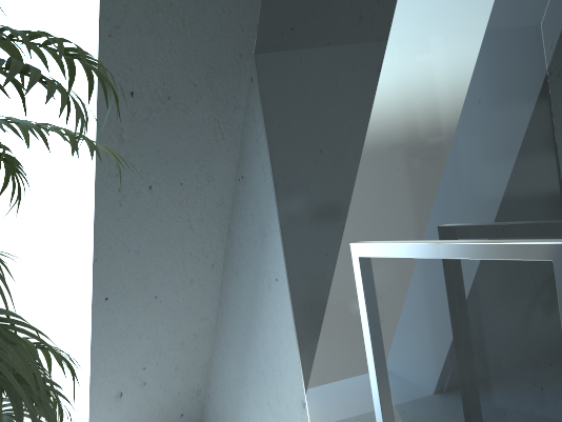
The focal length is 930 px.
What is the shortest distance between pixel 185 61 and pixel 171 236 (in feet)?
1.90

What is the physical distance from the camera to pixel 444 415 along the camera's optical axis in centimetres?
201

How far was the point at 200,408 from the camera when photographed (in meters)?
3.36

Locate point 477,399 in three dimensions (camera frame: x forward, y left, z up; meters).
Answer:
(1.90, -0.40, -0.38)

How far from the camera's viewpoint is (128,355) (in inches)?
119

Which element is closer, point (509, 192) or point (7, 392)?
point (7, 392)

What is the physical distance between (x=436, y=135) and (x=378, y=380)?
0.53 metres

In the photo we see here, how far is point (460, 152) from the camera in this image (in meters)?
1.83

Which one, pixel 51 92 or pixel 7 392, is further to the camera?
pixel 51 92

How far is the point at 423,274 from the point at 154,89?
0.92 m

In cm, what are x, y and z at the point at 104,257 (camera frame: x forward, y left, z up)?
(274, 52, -14)

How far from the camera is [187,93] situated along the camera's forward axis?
100 inches

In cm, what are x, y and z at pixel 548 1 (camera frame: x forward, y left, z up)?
(157, -43, 34)

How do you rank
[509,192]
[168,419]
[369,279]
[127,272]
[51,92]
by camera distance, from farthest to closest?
1. [168,419]
2. [127,272]
3. [369,279]
4. [509,192]
5. [51,92]

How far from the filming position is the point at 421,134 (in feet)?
6.35

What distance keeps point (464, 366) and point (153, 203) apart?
3.72 ft

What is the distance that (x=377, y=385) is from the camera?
199 centimetres

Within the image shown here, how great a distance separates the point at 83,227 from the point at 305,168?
76cm

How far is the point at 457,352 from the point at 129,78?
1104 mm

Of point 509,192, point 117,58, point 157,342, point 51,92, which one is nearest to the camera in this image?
point 51,92

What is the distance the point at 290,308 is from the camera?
2597 millimetres

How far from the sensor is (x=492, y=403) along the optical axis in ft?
6.11
